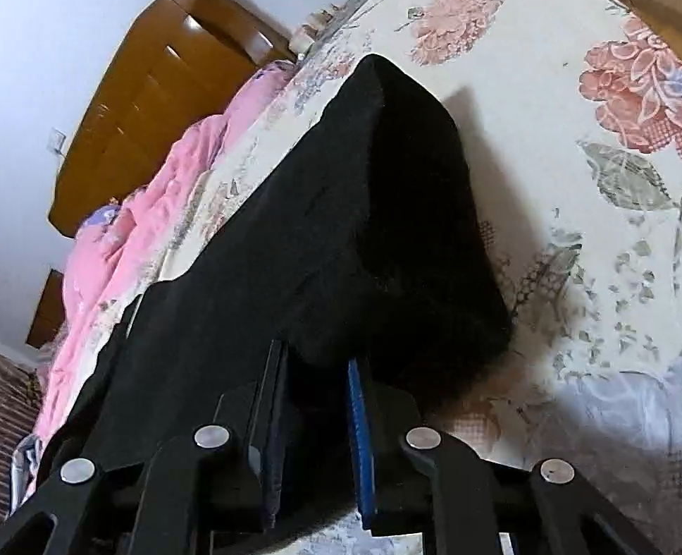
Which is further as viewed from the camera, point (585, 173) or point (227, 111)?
point (227, 111)

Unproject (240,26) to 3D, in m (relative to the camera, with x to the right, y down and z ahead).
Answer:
(-0.402, -1.023, 1.536)

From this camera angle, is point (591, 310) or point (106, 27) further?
point (106, 27)

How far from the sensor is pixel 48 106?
1820 mm

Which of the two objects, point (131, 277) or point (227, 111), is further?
point (227, 111)

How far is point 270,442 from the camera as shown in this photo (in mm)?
83

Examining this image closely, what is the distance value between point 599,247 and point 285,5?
185.8 centimetres

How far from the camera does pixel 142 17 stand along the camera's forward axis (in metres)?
1.493

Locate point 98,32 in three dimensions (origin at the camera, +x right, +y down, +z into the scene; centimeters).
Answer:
(-112.3, -113.1, 155.7)

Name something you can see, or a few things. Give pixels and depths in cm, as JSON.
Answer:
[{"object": "pants", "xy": [315, 232], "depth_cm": 16.7}]

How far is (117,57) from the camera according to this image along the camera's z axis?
1.619 meters

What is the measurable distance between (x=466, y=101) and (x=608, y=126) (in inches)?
3.77

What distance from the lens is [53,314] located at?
10.236ft

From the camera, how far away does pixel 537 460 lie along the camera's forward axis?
10.9cm

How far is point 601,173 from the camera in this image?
0.130m

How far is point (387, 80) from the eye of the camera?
187mm

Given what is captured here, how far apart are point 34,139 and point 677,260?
2.739 m

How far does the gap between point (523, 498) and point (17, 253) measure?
11.757 ft
